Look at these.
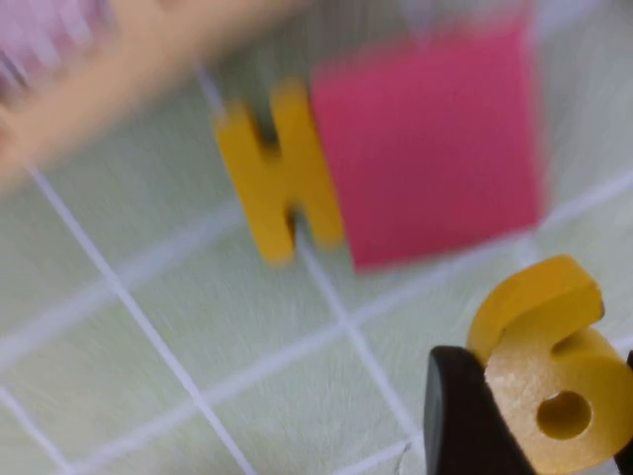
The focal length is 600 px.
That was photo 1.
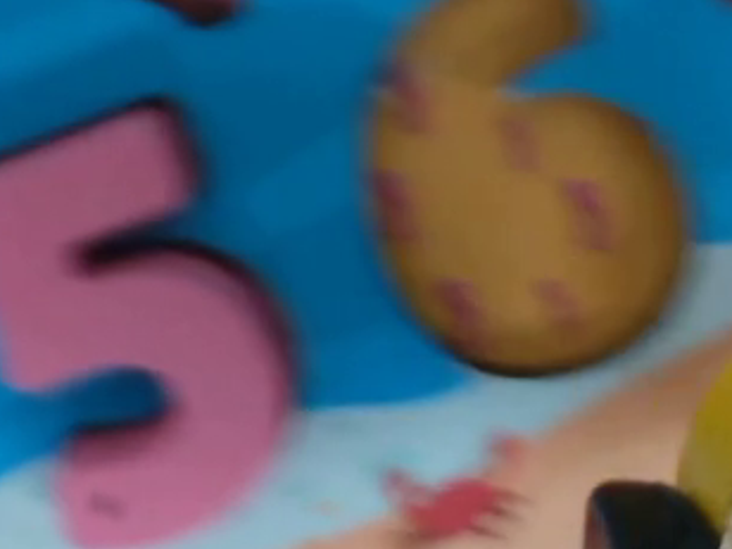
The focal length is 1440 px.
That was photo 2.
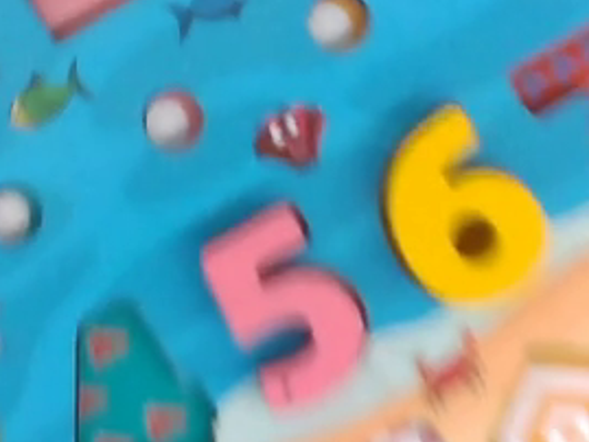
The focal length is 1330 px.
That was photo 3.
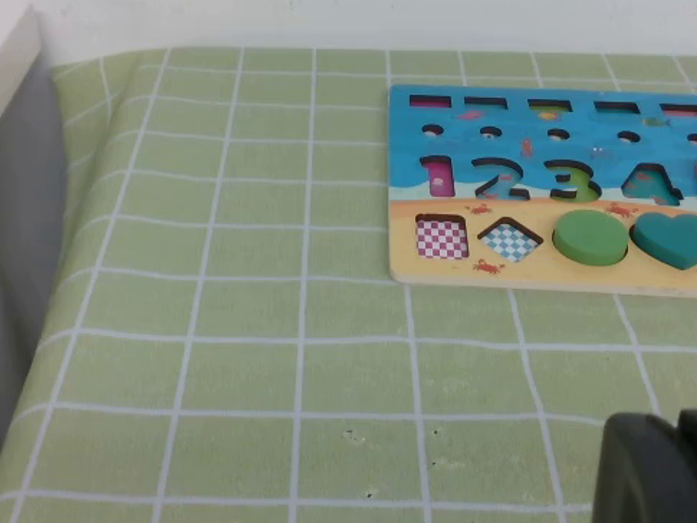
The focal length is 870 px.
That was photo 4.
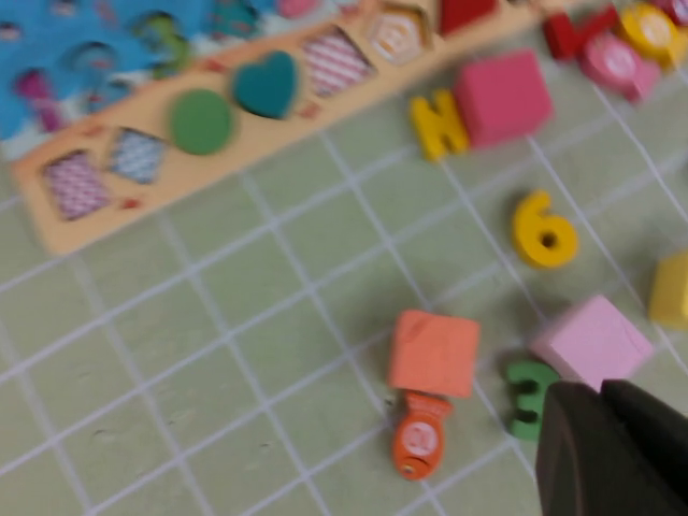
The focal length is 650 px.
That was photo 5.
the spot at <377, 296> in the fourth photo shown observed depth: 402 mm
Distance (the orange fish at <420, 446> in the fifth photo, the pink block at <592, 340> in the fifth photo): 96 mm
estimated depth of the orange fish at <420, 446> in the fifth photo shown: 317 mm
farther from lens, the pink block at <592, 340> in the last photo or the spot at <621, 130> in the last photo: the spot at <621, 130> in the last photo
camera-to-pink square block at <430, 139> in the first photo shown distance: 119 mm
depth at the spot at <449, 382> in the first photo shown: 98 mm
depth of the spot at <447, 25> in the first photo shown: 148 mm
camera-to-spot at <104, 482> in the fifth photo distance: 322 mm
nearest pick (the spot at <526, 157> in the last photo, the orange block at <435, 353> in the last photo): the orange block at <435, 353> in the last photo
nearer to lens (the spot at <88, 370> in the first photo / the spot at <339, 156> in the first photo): the spot at <339, 156> in the first photo
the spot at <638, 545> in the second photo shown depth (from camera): 103 mm
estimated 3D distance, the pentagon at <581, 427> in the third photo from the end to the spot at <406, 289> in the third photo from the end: 48 mm
